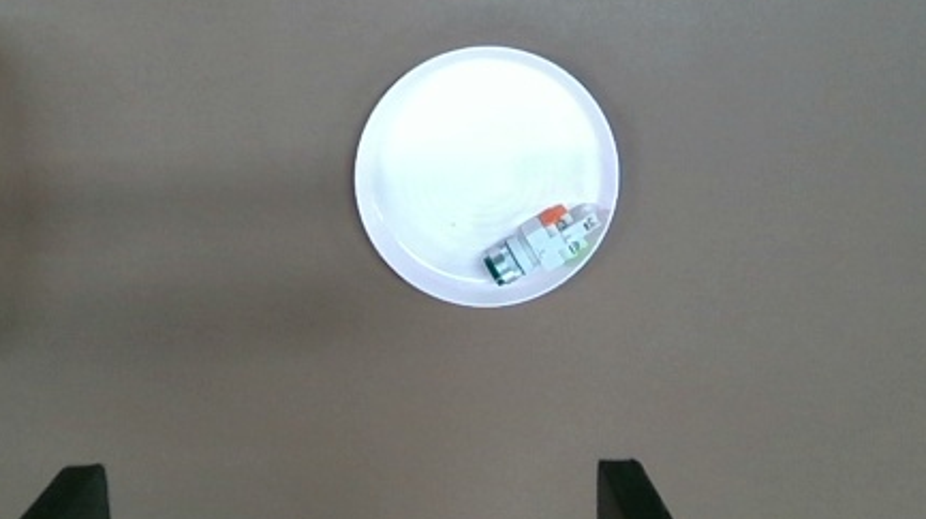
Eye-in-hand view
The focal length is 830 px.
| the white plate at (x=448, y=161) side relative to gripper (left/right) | right |
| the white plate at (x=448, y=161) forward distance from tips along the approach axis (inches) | 17 |
